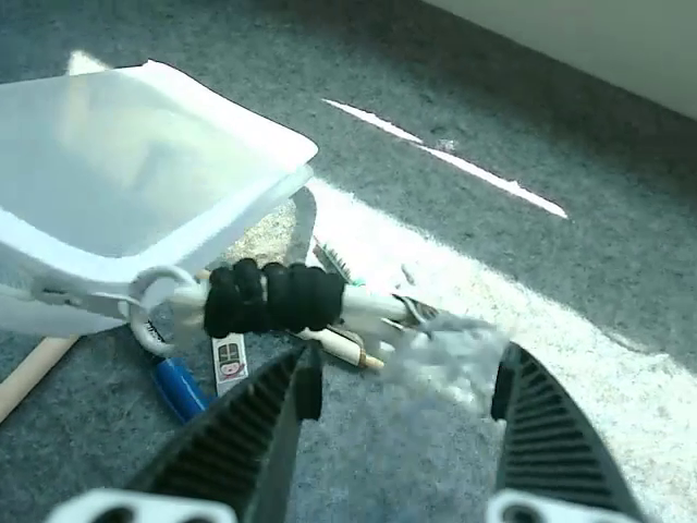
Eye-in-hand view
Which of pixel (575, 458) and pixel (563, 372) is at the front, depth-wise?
pixel (575, 458)
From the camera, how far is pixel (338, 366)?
26.6 centimetres
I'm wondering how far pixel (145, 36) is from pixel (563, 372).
38.7 centimetres
